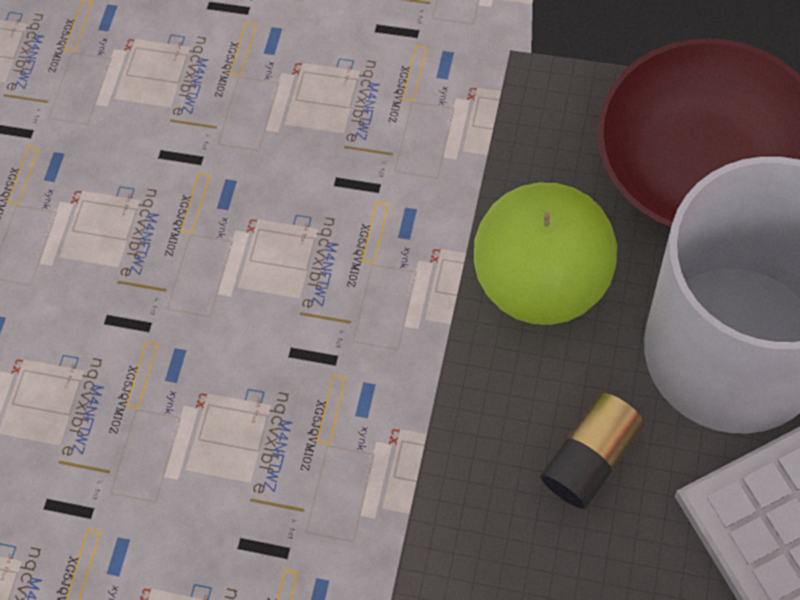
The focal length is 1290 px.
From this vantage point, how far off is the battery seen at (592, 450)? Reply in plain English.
In camera coordinates, the battery seen at (592, 450) has a depth of 59.7 centimeters.

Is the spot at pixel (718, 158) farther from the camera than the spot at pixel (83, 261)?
no

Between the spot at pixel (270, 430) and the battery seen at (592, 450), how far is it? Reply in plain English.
The direct distance between the battery seen at (592, 450) and the spot at pixel (270, 430) works out to 105.6 centimeters.

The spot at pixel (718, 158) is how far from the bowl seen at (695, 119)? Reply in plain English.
The bowl seen at (695, 119) and the spot at pixel (718, 158) are 2.6 centimeters apart.

